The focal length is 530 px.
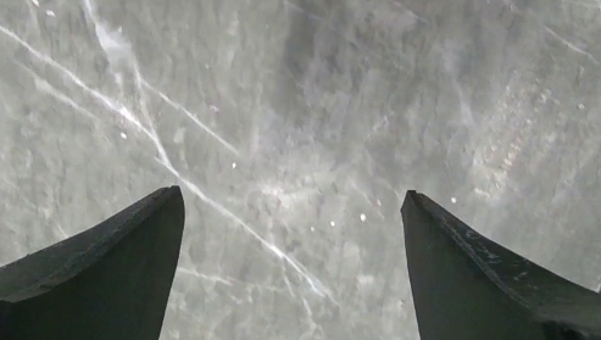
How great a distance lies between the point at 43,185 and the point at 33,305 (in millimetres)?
231

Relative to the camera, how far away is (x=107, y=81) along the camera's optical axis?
0.844 ft

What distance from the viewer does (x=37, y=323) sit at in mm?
74

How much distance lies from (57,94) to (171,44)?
0.217 ft

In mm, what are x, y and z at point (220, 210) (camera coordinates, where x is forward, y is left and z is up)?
(271, 41, -20)

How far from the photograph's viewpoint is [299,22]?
23.5 centimetres

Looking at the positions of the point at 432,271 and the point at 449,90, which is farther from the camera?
the point at 449,90

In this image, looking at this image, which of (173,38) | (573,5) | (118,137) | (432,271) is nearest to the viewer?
(432,271)

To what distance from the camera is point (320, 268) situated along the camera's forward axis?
0.274 metres

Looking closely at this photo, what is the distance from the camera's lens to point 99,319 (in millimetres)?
96

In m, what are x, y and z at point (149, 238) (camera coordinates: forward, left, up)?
(0.122, 0.034, -0.015)

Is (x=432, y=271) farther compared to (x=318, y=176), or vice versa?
(x=318, y=176)

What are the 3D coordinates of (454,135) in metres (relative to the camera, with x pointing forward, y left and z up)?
(0.242, -0.071, 0.016)

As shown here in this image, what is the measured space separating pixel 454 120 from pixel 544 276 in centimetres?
15.9

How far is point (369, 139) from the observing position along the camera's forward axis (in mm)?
248

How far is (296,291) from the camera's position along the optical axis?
0.919 feet

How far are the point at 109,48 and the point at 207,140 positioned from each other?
0.212ft

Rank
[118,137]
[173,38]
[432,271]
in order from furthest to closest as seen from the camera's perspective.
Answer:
1. [118,137]
2. [173,38]
3. [432,271]

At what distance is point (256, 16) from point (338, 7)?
0.037 meters

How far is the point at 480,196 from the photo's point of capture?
24.9 centimetres

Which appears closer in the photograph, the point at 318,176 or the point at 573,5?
the point at 573,5

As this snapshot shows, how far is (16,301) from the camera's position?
0.236ft

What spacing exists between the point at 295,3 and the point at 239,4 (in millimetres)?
26
